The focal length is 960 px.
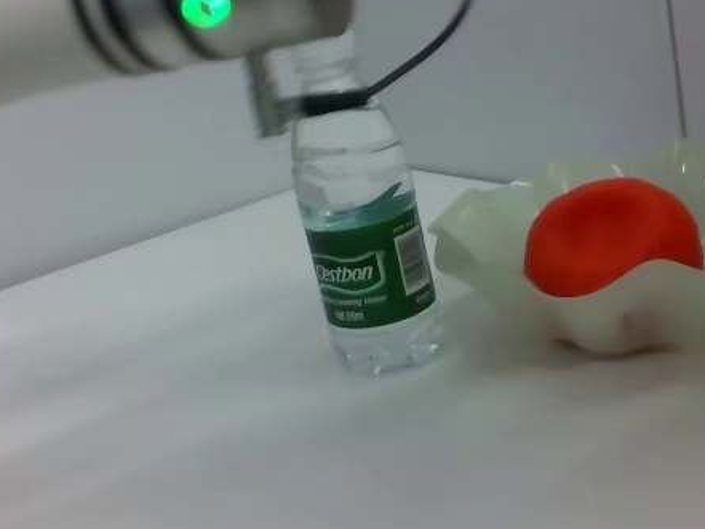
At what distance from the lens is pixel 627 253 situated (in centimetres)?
45.7

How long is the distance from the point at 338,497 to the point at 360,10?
0.61m

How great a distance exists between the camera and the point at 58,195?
86.4cm

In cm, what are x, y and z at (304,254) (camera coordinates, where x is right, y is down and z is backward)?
(-3.7, -0.7, -74.1)

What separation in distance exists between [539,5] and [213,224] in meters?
0.36

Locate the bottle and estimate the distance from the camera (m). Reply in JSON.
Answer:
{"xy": [366, 258], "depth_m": 0.476}

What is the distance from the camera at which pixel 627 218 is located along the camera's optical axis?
1.550 ft

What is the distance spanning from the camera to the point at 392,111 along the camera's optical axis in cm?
93.7

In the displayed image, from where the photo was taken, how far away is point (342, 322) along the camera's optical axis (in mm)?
494

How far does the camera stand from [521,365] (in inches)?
18.96

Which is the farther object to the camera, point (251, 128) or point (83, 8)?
point (251, 128)

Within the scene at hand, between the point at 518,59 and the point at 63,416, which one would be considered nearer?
the point at 63,416

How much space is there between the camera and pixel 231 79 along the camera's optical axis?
0.92 metres

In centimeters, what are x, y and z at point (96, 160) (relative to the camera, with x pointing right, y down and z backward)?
(-23.1, -9.4, -87.4)

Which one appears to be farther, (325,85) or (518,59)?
(518,59)

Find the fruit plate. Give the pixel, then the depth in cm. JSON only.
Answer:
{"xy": [630, 275], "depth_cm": 40.7}

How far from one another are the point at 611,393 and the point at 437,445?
3.22 inches

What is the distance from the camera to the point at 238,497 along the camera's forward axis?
16.58 inches

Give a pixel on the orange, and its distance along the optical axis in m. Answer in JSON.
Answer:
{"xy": [614, 238], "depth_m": 0.469}

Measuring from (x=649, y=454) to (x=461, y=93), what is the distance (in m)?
0.50
